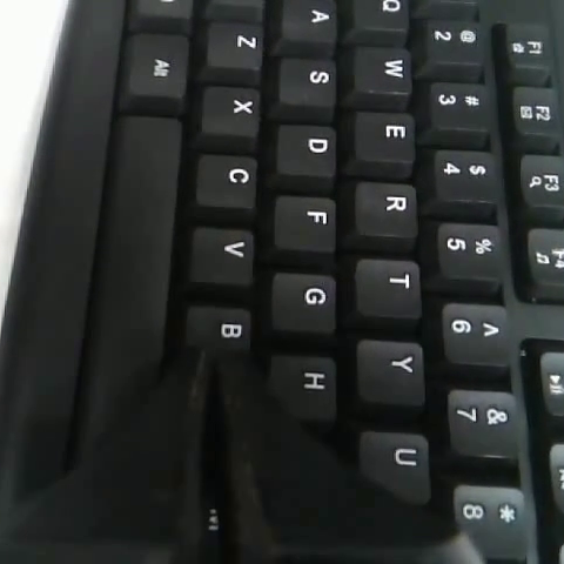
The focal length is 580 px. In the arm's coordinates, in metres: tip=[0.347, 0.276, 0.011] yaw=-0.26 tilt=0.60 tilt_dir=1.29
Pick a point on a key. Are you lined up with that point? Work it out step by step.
Key: pixel (154, 69)
Going straight down, the gripper lands at: (211, 420)
Offset right in the image: about -0.015 m
Offset up in the image: about 0.085 m
Image right, in the arm's axes = (cos(yaw), sin(yaw)) = (cos(-0.26), sin(-0.26)) = (0.966, -0.257)
Image up, in the arm's axes = (-sin(yaw), cos(yaw)) = (0.257, 0.966)
Move = offset right * image right + offset up * image up = -0.015 * (0.966, -0.257) + 0.085 * (0.257, 0.966) = (0.007, 0.086) m
Target = tip + move = (0.347, 0.276) + (0.007, 0.086) = (0.354, 0.362) m
Length of the move = sqrt(0.007^2 + 0.086^2) = 0.086 m
Lined up (within 0.02 m)? 0.086 >= 0.02, so no
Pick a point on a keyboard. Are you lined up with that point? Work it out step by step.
Keyboard: pixel (324, 188)
Going straight down, the gripper lands at: (211, 420)
Offset right in the image: about 0.026 m
Offset up in the image: about 0.054 m
Image right, in the arm's axes = (cos(yaw), sin(yaw)) = (cos(-0.26), sin(-0.26)) = (0.966, -0.257)
Image up, in the arm's axes = (-sin(yaw), cos(yaw)) = (0.257, 0.966)
Move = offset right * image right + offset up * image up = 0.026 * (0.966, -0.257) + 0.054 * (0.257, 0.966) = (0.039, 0.045) m
Target = tip + move = (0.347, 0.276) + (0.039, 0.045) = (0.386, 0.321) m
Length of the move = sqrt(0.039^2 + 0.045^2) = 0.060 m
Lined up (within 0.02 m)? 0.060 >= 0.02, so no
